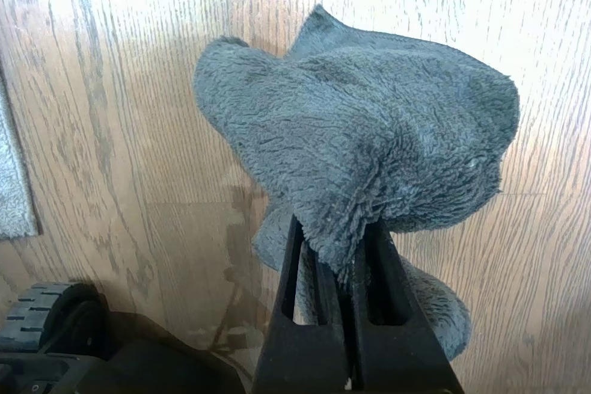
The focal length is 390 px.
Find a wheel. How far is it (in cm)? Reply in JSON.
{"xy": [57, 311], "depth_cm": 46.3}
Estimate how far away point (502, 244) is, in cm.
47.6
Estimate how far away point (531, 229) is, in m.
0.467
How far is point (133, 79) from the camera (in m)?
0.443
